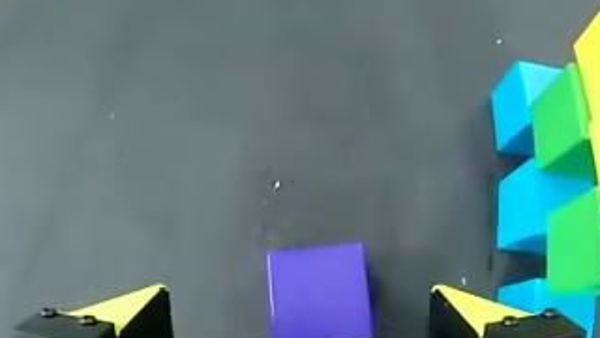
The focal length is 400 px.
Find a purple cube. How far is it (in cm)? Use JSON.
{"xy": [321, 307], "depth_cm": 10.7}
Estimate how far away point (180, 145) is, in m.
0.160
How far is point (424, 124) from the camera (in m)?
0.166
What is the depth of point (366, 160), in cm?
15.9
